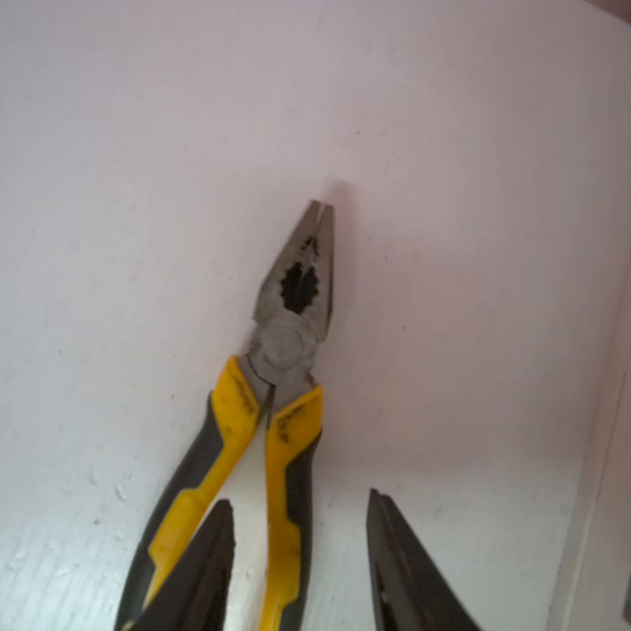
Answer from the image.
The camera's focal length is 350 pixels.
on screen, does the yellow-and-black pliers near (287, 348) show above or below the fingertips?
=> Above
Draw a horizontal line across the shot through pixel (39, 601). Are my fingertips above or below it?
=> Above
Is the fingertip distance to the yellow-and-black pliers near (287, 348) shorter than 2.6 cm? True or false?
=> False
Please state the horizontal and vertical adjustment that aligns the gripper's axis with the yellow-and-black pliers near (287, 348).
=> Left 0.8 cm / up 3.0 cm
